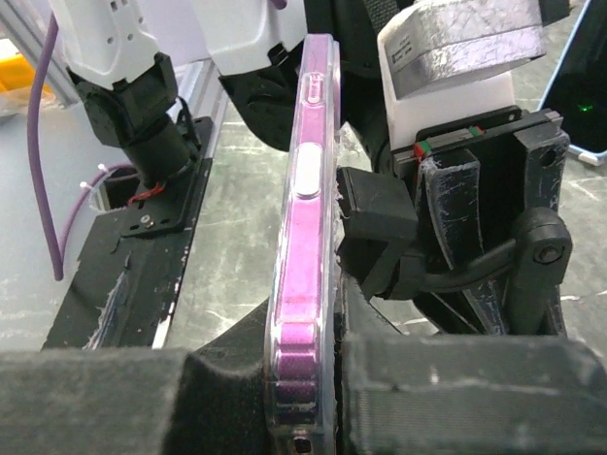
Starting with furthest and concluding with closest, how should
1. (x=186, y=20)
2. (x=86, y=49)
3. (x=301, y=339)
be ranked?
(x=186, y=20), (x=86, y=49), (x=301, y=339)

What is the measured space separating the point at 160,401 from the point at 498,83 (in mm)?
179

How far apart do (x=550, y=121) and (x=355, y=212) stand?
0.104m

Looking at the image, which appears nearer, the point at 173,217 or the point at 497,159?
the point at 497,159

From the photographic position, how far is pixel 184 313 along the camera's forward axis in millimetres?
373

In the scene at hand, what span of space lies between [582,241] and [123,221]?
0.440 meters

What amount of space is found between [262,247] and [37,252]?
0.877 ft

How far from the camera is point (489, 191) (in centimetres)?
17.7

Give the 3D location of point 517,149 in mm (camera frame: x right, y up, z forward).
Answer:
(89, 32, 167)

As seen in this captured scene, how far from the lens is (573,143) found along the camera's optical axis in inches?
13.71

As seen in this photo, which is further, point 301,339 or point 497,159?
point 497,159

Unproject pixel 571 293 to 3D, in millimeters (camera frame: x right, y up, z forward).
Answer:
(190, -47, 282)

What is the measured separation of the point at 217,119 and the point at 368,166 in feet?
0.805

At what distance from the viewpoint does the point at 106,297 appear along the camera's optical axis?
40.6cm

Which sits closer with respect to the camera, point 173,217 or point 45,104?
point 173,217

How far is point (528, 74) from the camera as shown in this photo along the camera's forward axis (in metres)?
0.460

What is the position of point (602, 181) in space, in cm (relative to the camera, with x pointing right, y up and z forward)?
(25.5, 3.9, 33.5)

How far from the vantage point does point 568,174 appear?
13.81 inches

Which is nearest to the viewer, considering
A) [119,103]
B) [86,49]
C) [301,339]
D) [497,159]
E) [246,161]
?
[301,339]

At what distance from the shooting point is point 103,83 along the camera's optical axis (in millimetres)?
379

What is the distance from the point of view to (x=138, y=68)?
1.279 ft

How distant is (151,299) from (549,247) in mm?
337

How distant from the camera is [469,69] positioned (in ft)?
0.407
